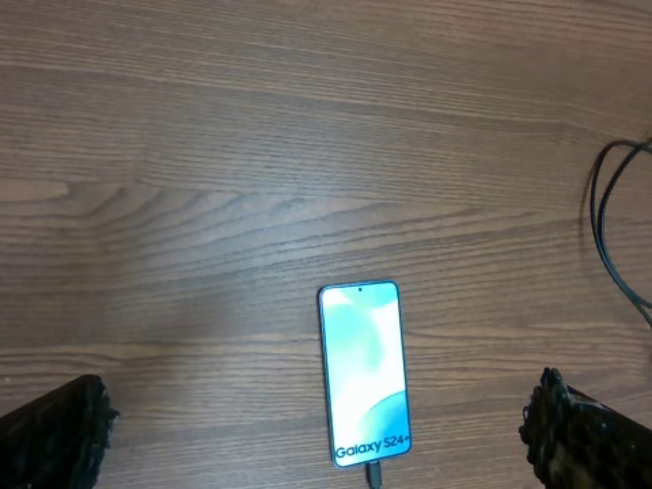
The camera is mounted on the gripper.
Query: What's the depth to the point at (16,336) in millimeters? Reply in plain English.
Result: In camera coordinates, the point at (16,336) has a depth of 321 millimetres.
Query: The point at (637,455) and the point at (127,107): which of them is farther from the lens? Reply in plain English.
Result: Of the point at (637,455) and the point at (127,107), the more distant from the viewpoint is the point at (127,107).
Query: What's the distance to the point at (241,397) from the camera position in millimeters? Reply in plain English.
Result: Looking through the camera, the point at (241,397) is about 367 millimetres away.
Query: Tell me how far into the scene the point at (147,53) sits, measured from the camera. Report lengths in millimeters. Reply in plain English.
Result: The point at (147,53) lies at roughly 360 millimetres from the camera.
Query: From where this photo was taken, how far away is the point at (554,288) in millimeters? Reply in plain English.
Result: The point at (554,288) lies at roughly 475 millimetres from the camera.
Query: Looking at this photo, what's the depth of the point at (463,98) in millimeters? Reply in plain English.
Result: The camera depth at the point at (463,98) is 454 millimetres.
